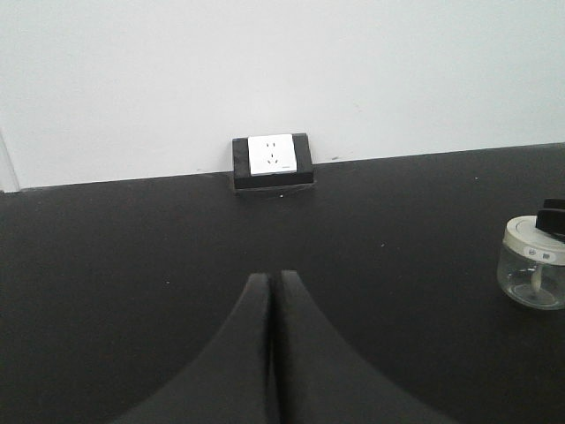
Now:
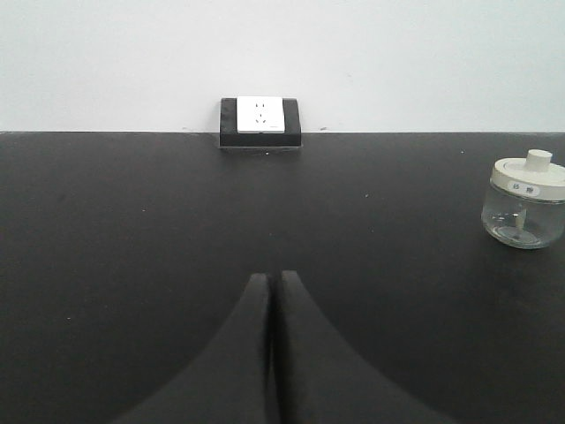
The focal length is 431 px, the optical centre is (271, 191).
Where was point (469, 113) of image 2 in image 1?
[482, 132]
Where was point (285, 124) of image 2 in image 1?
[297, 162]
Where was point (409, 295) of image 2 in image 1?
[428, 375]
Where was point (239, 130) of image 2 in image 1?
[252, 173]
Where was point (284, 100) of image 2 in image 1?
[294, 136]
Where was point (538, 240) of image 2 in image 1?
[556, 300]
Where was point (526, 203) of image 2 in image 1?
[543, 264]
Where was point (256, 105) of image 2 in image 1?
[267, 145]
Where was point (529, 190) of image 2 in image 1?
[545, 256]
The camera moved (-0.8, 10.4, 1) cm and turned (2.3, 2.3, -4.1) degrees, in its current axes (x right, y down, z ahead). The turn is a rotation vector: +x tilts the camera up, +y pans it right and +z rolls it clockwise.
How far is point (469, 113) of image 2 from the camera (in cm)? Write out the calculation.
Same point in image 1: (482, 132)
Lens distortion: small
Without the rotation = (482, 132) rotated by (-2.3, -2.3, 4.1) degrees = (463, 165)
Disparity in y = 165 − 113 = 52 px
Pixels from centre = 165 − 191 = -26 px
Depth = (focal length × move down − pixels from centre × move ahead) ÷ disparity = (431 × 10.4 − (-26) × 1) ÷ 52 = (4482.4 − (-26)) ÷ 52 = 4508.4 ÷ 52 = 86.7 cm
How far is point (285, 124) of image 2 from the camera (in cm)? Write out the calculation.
Same point in image 1: (297, 162)
Lens distortion: small
Without the rotation = (297, 162) rotated by (-2.3, -2.3, 4.1) degrees = (281, 181)
Disparity in y = 181 − 124 = 57 px
Pixels from centre = 181 − 191 = -10 px
Depth = (focal length × move down − pixels from centre × move ahead) ÷ disparity = (431 × 10.4 − (-10) × 1) ÷ 57 = (4482.4 − (-10)) ÷ 57 = 4492.4 ÷ 57 = 78.8 cm
